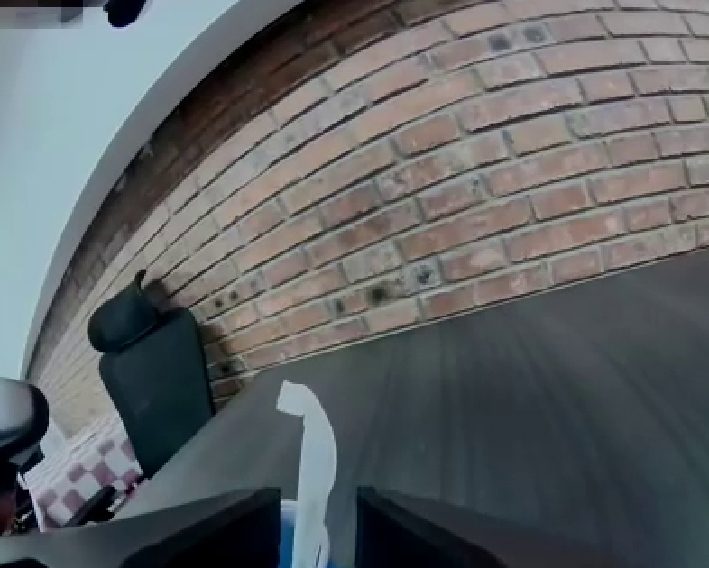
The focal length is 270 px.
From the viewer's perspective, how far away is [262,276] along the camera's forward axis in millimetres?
582

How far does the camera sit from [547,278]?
1.461 feet

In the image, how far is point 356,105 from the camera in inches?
18.34

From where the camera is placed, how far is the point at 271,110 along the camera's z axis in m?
0.499

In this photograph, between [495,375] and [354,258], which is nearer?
[495,375]

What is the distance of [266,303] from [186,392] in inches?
11.78

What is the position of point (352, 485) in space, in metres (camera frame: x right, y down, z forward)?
(0.004, 0.179, 0.202)

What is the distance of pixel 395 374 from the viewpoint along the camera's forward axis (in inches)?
14.86

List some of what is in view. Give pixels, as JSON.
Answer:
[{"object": "white straw", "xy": [313, 451]}]

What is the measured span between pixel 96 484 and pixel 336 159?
1105 millimetres

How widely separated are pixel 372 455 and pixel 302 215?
44.0cm

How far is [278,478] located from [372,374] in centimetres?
21.4

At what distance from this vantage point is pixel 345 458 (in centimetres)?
24.1

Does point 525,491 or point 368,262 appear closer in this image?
point 525,491

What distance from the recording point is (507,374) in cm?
28.3

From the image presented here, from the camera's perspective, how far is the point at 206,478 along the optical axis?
26.4 centimetres

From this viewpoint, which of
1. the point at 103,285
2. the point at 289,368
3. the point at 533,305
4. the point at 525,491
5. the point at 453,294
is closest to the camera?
the point at 525,491

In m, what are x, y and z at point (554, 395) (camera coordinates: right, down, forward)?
(0.197, 0.095, 0.223)
